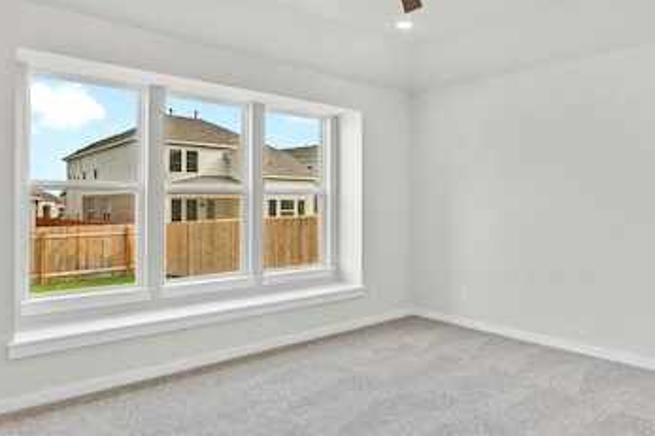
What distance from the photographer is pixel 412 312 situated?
544 cm

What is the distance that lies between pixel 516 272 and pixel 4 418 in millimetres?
3941

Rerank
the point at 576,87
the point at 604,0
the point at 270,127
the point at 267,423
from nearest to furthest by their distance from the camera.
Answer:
the point at 267,423 → the point at 604,0 → the point at 576,87 → the point at 270,127

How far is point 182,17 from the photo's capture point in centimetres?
356

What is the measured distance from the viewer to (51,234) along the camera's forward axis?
366 centimetres

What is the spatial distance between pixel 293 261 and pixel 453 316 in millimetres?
1721

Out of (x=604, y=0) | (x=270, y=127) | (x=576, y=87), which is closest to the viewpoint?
(x=604, y=0)

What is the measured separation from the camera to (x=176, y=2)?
3.43 m

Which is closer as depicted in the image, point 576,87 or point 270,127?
point 576,87

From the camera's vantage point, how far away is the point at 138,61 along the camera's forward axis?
3556mm

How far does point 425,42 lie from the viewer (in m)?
4.65

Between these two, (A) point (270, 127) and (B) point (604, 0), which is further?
(A) point (270, 127)

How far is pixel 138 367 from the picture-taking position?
3.60m

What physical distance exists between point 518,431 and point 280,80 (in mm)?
3201

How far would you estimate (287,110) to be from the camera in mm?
4872

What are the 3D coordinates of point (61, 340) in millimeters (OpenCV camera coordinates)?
(-1651, 763, 3256)

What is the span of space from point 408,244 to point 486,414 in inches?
104

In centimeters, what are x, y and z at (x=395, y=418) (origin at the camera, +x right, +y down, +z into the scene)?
(41, 116, 293)

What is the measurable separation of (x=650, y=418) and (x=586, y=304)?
1.33m

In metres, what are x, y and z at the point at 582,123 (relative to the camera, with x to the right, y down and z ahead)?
(2.13, -0.79, 4.03)

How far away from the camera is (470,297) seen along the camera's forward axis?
16.1 feet

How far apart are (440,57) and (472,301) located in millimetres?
2386

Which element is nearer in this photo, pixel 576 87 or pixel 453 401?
pixel 453 401
